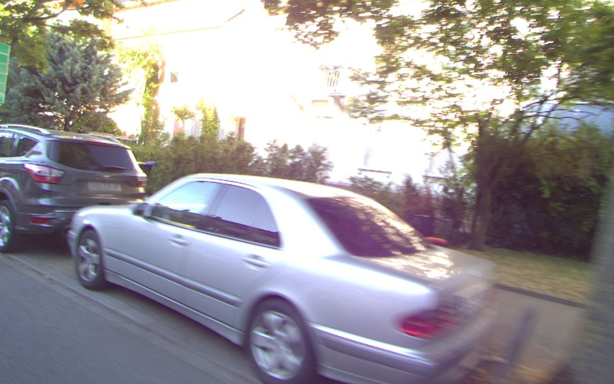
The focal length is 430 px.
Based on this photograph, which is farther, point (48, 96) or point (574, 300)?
point (48, 96)

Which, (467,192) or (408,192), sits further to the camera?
(467,192)

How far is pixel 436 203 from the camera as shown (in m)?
11.6

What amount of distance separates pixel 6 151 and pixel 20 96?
11.4 m

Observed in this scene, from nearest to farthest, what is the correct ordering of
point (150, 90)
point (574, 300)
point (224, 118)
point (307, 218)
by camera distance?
1. point (307, 218)
2. point (574, 300)
3. point (224, 118)
4. point (150, 90)

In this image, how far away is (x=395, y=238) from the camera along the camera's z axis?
10.9 ft

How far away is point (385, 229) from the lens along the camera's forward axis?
353cm

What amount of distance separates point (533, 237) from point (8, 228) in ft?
38.1

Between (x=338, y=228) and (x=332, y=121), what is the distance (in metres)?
15.2

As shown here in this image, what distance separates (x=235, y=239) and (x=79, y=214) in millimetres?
1858

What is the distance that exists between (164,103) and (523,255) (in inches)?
819

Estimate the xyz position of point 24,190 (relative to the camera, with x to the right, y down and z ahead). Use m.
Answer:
(-3.65, -0.03, 5.76)

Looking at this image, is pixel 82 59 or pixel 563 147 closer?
pixel 563 147

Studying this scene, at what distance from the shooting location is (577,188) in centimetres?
1038

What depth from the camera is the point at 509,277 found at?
24.9 feet

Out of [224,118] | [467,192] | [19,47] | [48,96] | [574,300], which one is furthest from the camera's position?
[224,118]

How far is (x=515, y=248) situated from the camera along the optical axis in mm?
11434

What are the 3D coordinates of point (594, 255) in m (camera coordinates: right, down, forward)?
(7.27, 1.55, 10.64)

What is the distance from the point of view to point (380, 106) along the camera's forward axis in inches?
382

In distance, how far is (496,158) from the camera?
952 centimetres

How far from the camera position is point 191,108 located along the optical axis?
924 inches

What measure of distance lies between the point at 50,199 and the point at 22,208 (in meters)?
0.36

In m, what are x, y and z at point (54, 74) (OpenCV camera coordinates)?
(-9.07, -4.09, 15.87)
